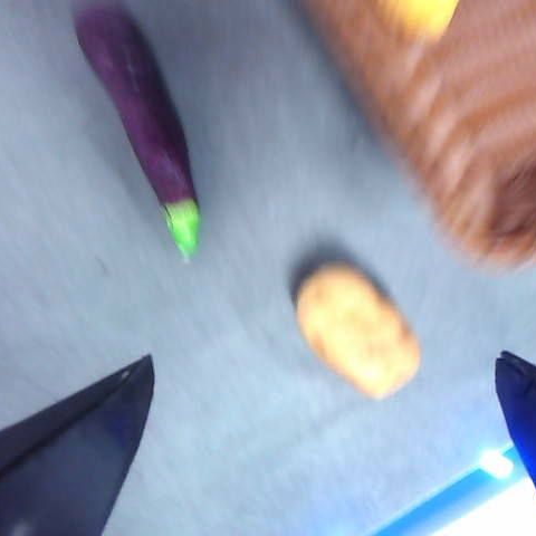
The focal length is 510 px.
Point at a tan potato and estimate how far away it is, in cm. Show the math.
Position in the image: (352, 326)
Opposite edges: (306, 281), (407, 381)
Span in the image = √((407 - 306)² + (381 - 281)²) = 142 px
True span ≈ 8.9 cm
Distance from the camera = focal length × true span / span in the image = 510 × 8.9 / 142 = 32.0 cm
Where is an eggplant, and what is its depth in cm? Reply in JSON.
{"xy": [113, 44], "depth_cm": 30.8}
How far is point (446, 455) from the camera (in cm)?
36.5
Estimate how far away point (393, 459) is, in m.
0.360
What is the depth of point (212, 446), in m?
0.343
